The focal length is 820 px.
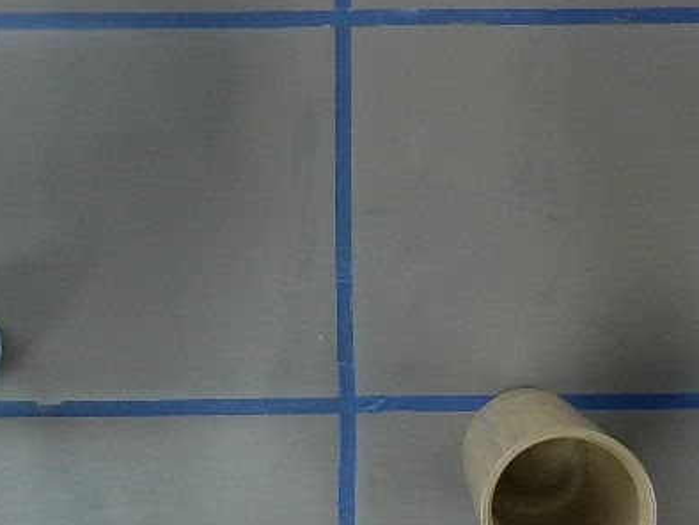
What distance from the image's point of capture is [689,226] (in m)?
0.49

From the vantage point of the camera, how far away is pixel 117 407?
520 millimetres

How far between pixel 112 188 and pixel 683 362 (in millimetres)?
370

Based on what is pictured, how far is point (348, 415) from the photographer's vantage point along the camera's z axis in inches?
20.02

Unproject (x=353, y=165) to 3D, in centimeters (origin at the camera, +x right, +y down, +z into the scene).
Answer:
(0.3, -6.0, 51.0)

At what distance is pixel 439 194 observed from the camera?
505 mm

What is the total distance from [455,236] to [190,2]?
8.56 inches

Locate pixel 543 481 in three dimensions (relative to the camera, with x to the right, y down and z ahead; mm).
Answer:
(119, 134, 490)

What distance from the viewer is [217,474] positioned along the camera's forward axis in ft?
1.69

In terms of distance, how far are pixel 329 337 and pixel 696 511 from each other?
0.25 m

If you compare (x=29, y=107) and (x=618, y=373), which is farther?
(x=29, y=107)

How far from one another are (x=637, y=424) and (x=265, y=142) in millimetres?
290

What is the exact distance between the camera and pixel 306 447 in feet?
1.68

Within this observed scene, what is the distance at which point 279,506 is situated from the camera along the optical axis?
1.679 ft

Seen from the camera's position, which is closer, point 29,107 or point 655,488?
point 655,488

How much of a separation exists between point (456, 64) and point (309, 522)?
0.978 ft

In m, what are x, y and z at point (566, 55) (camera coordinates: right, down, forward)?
(0.134, -0.128, 0.500)

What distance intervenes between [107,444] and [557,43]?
37.3cm

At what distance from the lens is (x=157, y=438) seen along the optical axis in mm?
519

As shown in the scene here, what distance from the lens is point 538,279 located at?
0.50 m
